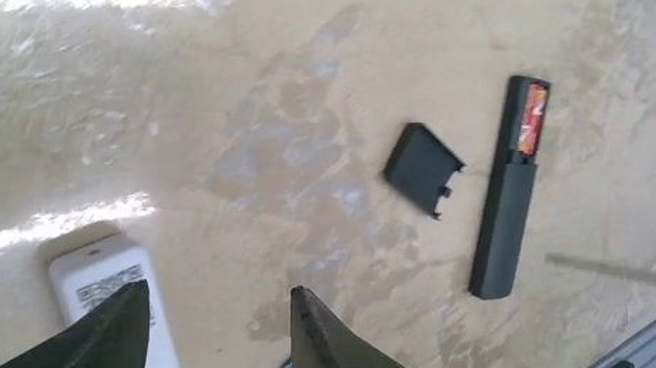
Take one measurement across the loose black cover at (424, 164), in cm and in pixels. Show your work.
Real size ~ 3.9 cm
Edges: (407, 198), (438, 138)
Size in pixels = sqrt((438 - 407)**2 + (198 - 138)**2) = 68 px
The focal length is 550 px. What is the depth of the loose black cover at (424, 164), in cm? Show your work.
Distance from the camera = focal length * real size / size in pixels = 550 * 3.9 / 68 = 31.5 cm
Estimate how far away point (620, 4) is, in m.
0.405
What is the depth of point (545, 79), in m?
0.372
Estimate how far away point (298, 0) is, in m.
0.248
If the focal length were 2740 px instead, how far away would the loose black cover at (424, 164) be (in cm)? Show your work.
Distance from the camera = focal length * real size / size in pixels = 2740 * 3.9 / 68 = 157.1 cm
